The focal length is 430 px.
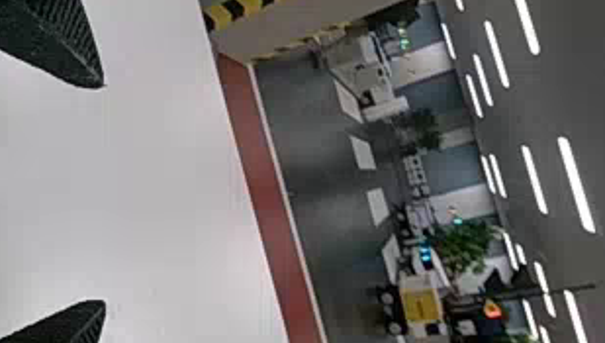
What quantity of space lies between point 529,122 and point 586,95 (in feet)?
8.792

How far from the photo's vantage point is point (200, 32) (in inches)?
24.60

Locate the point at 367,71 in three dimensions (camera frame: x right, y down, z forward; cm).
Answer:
(128.3, -200.9, 879.8)

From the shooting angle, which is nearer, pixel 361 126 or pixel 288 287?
pixel 288 287

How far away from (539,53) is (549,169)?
2.005 m

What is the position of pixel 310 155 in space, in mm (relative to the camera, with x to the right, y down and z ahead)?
(69, -152, 4256)

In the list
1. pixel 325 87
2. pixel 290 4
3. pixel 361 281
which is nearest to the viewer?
pixel 290 4

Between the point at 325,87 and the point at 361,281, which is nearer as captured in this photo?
the point at 361,281

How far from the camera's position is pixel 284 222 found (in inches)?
120.85

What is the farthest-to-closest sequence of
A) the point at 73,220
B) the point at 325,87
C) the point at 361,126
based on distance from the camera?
the point at 361,126
the point at 325,87
the point at 73,220

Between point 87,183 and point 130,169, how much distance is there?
5.9 centimetres

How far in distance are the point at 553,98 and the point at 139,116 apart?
21.018 ft

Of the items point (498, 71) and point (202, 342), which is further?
point (498, 71)

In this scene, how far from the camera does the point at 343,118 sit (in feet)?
22.238

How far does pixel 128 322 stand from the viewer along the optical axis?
336 mm

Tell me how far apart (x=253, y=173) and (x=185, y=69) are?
2.225 m

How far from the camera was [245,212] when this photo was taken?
1.950 ft

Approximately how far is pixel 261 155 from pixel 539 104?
5.226 meters

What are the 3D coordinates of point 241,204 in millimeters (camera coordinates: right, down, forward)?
(-86, 47, 588)

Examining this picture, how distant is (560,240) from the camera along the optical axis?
735.1cm

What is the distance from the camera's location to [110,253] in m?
0.340

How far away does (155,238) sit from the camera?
400 mm

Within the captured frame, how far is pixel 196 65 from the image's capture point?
582mm
